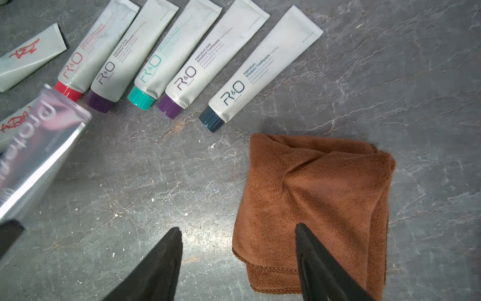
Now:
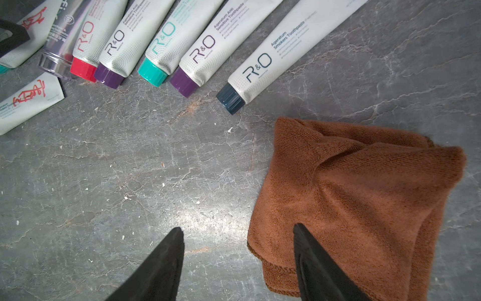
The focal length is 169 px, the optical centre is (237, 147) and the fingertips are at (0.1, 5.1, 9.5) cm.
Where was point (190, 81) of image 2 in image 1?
[175, 105]
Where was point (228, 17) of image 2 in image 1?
[206, 51]
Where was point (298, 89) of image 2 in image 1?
[270, 109]
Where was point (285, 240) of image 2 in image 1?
[264, 241]
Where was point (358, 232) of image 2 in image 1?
[324, 228]
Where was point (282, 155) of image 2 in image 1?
[256, 166]
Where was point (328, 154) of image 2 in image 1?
[292, 163]
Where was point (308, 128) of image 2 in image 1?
[277, 142]
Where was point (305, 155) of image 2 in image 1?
[274, 165]
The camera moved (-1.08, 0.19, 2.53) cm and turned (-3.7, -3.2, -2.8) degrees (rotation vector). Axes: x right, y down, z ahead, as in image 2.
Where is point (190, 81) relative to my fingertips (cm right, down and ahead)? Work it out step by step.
Match in image 1: (175, 105)
Lens distortion: small
Without the rotation = (175, 105) rotated by (3.7, 3.2, 2.8) degrees = (187, 91)
Parallax in y = 91 - 81 = 10 px
Pixels from centre = 91 - 147 = -56 px
Depth = (focal length * move down - pixels from centre * move ahead) / parallax = (169 * 0.19 - (-56) * 2.53) / 10 = (32.11 - (-141.68)) / 10 = 173.79 / 10 = 17.4 cm
Right of the camera ≈ -4.8 cm
Down from the camera ≈ -6.3 cm
From the fingertips = (right, down, depth) - fingertips = (-4.8, -6.3, 17.4) - (0.1, 5.1, 9.5) = (-4.9, -11.4, 7.9) cm
Would the fingertips close on that exact spot? no
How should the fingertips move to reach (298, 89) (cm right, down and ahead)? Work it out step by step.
Match in image 1: (270, 109)
Lens distortion: small, but non-square pixels can throw off triangulation
Depth by eye ≈ 18.2 cm
Right of the camera ≈ 6.7 cm
Down from the camera ≈ -5.8 cm
From the fingertips = (right, down, depth) - fingertips = (6.7, -5.8, 18.2) - (0.1, 5.1, 9.5) = (6.6, -10.9, 8.7) cm
Would the fingertips close on that exact spot? no
